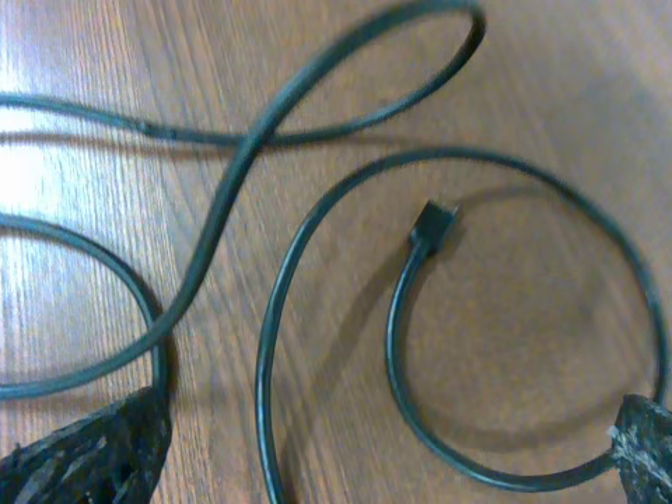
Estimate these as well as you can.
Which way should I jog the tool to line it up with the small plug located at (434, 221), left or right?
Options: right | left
right
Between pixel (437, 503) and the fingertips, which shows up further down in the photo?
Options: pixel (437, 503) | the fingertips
pixel (437, 503)
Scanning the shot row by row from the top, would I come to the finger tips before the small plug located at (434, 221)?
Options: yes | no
no
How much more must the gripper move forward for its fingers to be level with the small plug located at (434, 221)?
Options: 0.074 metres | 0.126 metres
0.126 metres
